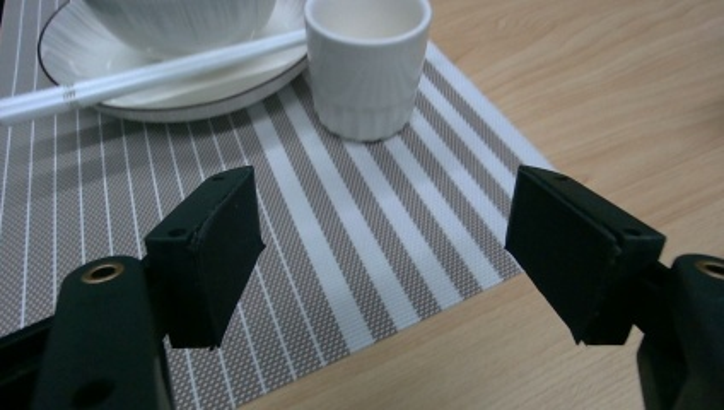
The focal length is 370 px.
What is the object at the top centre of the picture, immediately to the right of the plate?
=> It is a cup without a visible handle.
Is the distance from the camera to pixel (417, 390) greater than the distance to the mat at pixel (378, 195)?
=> No.
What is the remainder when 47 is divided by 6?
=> The remainder is five.
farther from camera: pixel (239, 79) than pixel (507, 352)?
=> Yes.
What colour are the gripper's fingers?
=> The gripper's fingers are black.
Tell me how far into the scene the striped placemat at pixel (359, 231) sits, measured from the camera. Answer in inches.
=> The photo places the striped placemat at pixel (359, 231) at a depth of 7.5 inches.
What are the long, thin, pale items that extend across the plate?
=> A pair of chopsticks.
